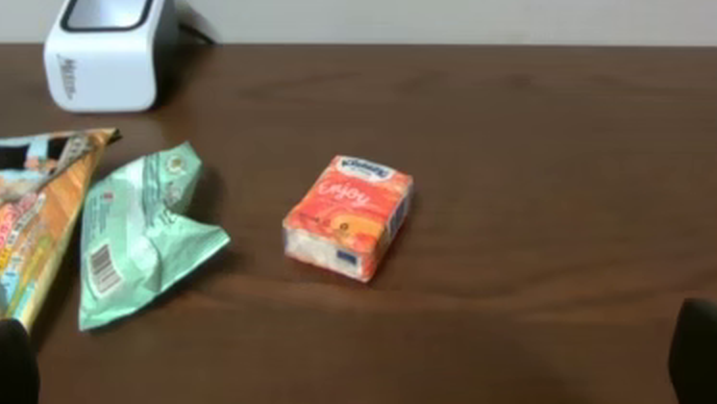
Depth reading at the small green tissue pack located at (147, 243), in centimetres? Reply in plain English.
It's roughly 31.0 cm from the lens.
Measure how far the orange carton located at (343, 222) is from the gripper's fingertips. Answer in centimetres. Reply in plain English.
Distance is 23.7 cm.
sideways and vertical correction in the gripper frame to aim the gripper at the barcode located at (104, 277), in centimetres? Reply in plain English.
Aligning the claw with the barcode located at (104, 277) in the gripper's frame takes 11.8 cm to the left and 11.9 cm down.
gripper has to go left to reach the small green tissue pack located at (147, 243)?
yes
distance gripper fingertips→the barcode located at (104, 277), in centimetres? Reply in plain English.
24.7 cm away.
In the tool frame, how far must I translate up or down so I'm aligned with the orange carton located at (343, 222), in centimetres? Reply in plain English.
The gripper's vertical error to the orange carton located at (343, 222), expressed in its own frame, is 10.5 cm down.
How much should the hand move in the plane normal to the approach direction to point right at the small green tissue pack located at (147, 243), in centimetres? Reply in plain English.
Go 9.7 cm to the left and 10.4 cm down.
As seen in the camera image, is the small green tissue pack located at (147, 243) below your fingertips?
No.
